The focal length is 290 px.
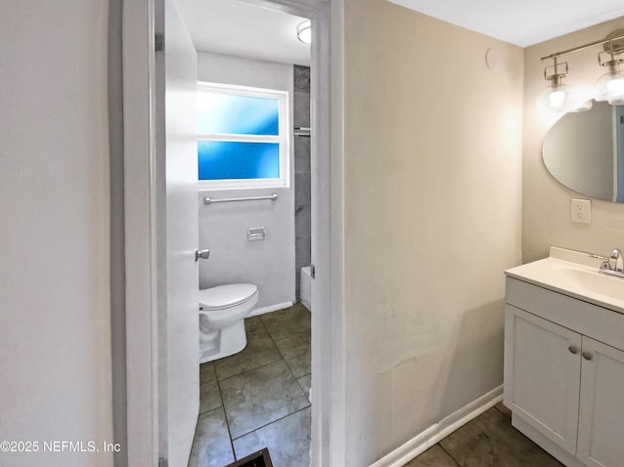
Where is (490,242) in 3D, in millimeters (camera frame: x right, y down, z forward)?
(1016, 53, 1629)

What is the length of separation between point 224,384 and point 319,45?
6.52 feet

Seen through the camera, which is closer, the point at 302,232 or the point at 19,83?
the point at 19,83

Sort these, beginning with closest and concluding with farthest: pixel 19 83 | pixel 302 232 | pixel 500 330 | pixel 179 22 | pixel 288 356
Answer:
pixel 19 83, pixel 179 22, pixel 500 330, pixel 288 356, pixel 302 232

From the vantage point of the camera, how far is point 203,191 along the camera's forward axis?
247 cm

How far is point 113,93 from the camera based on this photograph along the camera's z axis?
0.78 m

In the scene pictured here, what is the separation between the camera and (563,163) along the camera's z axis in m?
1.55

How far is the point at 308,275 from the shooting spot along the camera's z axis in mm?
2910

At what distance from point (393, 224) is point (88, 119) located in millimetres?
1108

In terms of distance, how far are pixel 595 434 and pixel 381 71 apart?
1.74 m

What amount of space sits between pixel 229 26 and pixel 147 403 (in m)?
2.11

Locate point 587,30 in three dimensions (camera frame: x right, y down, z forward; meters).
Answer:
(1.36, -1.00, 1.41)

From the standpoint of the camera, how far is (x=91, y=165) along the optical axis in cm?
75

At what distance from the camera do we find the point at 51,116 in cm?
68

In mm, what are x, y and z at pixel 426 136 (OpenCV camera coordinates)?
(530, -448, 1319)

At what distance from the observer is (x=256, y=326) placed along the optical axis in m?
2.63

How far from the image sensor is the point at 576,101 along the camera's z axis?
4.87 feet

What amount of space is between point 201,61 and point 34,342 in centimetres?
234

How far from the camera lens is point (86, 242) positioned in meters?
0.75

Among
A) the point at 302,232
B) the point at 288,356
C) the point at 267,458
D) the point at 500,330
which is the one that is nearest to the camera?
the point at 267,458

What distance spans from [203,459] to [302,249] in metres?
1.88

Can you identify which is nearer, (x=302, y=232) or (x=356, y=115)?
(x=356, y=115)

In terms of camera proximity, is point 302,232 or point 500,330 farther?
point 302,232
